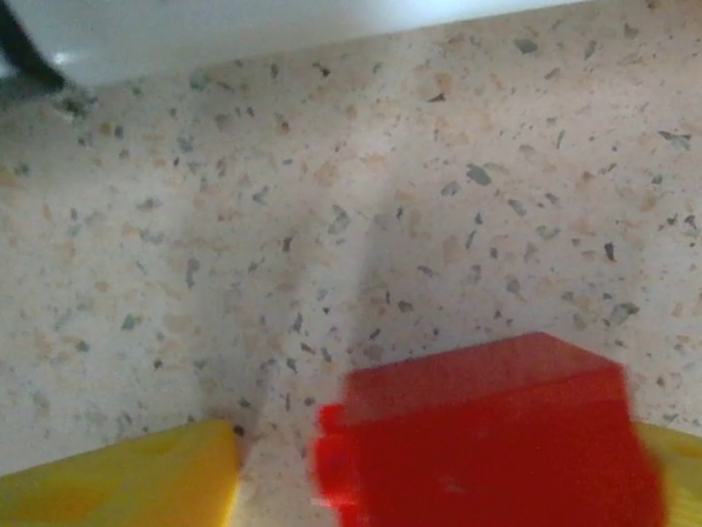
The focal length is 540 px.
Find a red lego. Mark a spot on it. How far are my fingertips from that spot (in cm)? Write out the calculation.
Where the fingertips would meet: pixel (421, 449), depth ≈ 9.3 cm
Red lego: pixel (488, 462), depth ≈ 6.8 cm
Ahead = object depth - fingertip depth = 6.8 - 9.3 = -2.5 cm
Right of the fingertips ≈ 0.8 cm
Down from the fingertips ≈ -0.7 cm
Distance = sqrt(ahead^2 + right^2 + down^2) = sqrt((-2.5)^2 + 0.8^2 + (-0.7)^2) = 2.7 cm
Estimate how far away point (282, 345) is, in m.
0.096
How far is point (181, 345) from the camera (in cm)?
9.4
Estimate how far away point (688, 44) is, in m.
0.105
